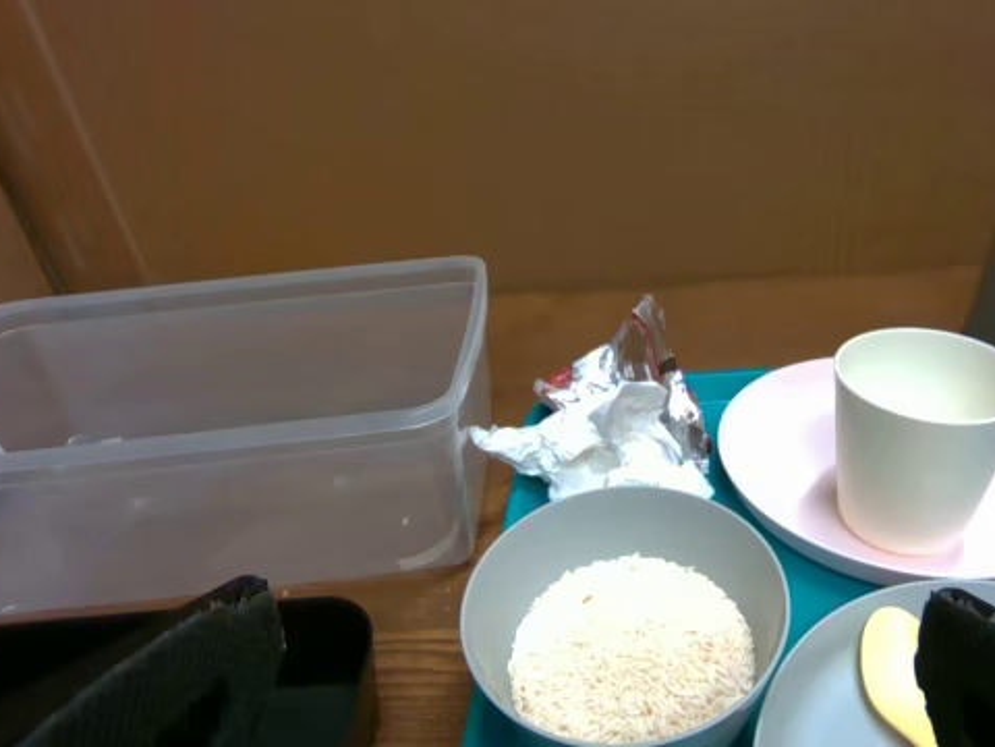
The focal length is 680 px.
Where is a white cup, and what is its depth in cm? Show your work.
Position in the image: (933, 393)
Opposite edges: (934, 330), (934, 552)
Size in pixels = 552 - 330 = 222 px
Physical size ~ 10.1 cm
Distance from the camera = focal length * physical size / size in pixels = 680 * 10.1 / 222 = 30.9 cm
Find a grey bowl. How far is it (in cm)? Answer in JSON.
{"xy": [614, 521], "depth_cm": 30.2}
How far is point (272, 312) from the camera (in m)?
0.428
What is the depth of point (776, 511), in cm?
32.8
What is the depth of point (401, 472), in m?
0.288
